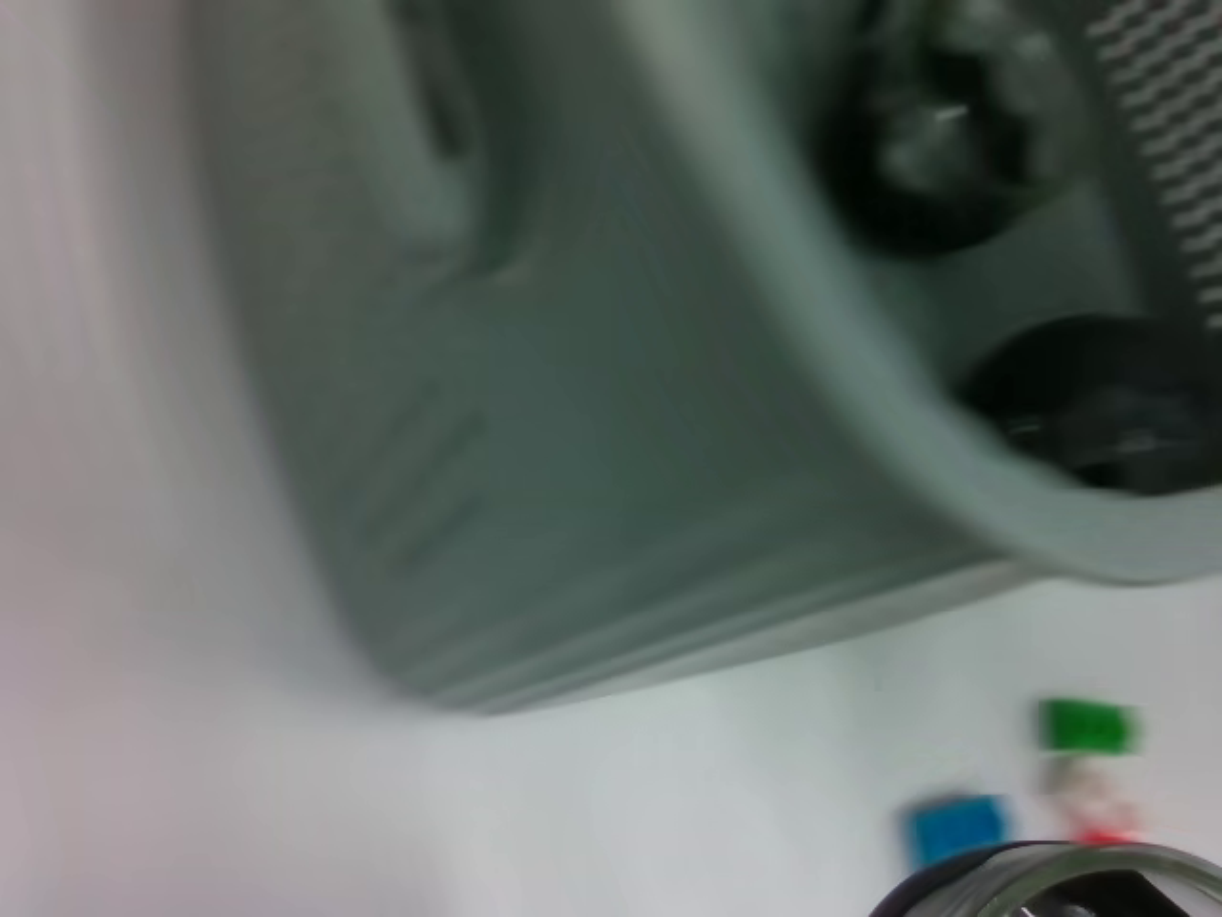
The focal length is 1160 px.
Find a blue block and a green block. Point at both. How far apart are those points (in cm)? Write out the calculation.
Blue block: at (948, 830), depth: about 33.2 cm
Green block: at (1089, 726), depth: about 36.9 cm
Difference in the image plane: about 5.9 cm
Depth difference = 36.9 - 33.2 = 3.7 cm
Total distance = sqrt(difference in the image plane^2 + depth difference^2) = sqrt(5.9^2 + 3.7^2) = 7.0 cm
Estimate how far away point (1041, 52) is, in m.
0.400
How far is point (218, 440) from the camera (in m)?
0.276
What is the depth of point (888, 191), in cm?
38.2
